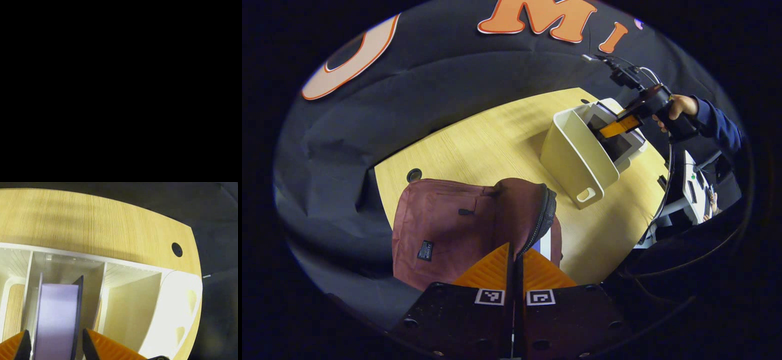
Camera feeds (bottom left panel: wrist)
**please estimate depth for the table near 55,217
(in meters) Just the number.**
0.348

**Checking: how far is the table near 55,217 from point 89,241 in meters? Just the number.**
0.117

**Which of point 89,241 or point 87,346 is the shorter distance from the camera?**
point 87,346

